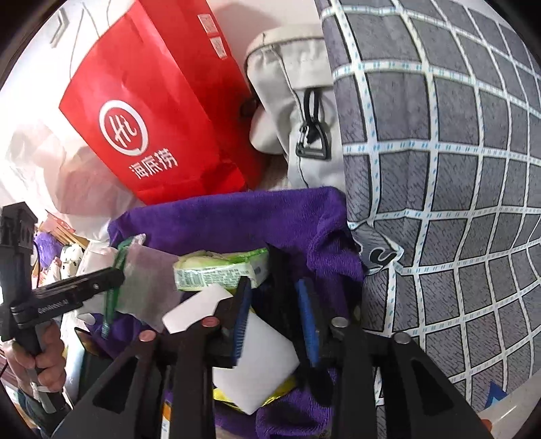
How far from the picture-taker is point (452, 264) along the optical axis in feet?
0.374

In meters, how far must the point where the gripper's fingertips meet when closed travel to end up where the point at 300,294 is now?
0.031

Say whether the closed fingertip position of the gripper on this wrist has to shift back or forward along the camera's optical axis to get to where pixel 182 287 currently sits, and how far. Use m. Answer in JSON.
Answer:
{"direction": "forward", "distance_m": 0.026}

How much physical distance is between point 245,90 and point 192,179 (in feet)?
0.438

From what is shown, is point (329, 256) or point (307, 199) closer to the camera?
point (329, 256)

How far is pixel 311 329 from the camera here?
75mm

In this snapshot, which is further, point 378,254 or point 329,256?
point 329,256

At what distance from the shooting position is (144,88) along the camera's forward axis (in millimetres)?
136

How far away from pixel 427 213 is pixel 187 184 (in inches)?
10.12

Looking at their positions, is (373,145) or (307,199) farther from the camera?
(307,199)

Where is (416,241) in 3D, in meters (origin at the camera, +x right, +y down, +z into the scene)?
(0.092, 0.007, 0.113)

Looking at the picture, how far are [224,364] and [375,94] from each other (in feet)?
0.441

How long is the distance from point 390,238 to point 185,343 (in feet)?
0.396

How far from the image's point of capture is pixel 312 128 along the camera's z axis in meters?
0.161

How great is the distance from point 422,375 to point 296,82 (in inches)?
7.73

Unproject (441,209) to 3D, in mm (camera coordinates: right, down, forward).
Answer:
(103, -13, 98)

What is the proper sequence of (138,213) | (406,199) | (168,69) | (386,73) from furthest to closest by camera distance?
1. (138,213)
2. (168,69)
3. (406,199)
4. (386,73)

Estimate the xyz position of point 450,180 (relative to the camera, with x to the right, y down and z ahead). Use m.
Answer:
(0.103, -0.029, 0.087)

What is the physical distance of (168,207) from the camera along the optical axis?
25.4cm

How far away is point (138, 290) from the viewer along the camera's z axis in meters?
0.200

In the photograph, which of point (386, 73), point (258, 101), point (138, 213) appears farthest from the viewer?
point (138, 213)

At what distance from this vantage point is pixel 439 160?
84mm

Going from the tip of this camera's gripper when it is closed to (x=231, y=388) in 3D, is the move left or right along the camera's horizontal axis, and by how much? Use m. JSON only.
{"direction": "left", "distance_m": 0.025}

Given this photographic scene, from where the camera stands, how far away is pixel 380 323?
0.100 m

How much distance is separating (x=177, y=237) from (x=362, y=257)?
0.741 ft

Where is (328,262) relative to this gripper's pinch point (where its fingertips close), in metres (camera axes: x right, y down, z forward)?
(0.035, -0.014, 0.008)

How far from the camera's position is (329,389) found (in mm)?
93
